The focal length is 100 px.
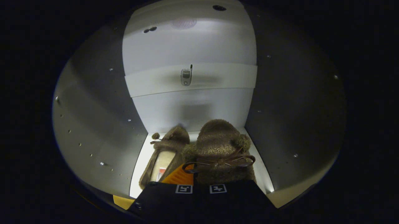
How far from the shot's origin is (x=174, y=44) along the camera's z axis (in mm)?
163

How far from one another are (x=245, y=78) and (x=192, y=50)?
0.472 ft

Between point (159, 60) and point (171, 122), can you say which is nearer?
point (159, 60)

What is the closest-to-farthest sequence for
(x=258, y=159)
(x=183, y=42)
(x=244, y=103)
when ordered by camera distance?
(x=183, y=42) < (x=258, y=159) < (x=244, y=103)

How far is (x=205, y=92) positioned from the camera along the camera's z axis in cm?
24.1

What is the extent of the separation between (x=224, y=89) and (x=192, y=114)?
0.12m

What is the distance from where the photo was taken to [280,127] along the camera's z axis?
14.7 cm

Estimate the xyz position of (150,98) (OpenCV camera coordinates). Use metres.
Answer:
(-0.138, -0.056, 0.244)

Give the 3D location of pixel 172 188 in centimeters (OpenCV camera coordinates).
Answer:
(-2.4, 6.8, 6.1)

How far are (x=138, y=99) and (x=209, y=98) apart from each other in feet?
0.64

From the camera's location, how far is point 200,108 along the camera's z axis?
0.891 ft

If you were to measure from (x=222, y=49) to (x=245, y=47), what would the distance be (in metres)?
0.06

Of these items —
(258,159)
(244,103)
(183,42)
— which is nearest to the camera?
(183,42)

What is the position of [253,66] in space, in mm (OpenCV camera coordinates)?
(122, -137, 193)

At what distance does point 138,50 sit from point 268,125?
0.36 metres

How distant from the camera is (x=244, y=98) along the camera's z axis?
0.822 feet

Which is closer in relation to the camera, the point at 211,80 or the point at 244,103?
the point at 211,80

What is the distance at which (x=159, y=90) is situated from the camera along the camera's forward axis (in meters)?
0.23

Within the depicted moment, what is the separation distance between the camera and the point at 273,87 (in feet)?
0.51

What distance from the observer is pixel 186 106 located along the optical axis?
0.27 metres

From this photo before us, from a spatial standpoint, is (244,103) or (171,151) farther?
(244,103)

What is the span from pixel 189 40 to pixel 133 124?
0.954ft

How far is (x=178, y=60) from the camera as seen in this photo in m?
0.19
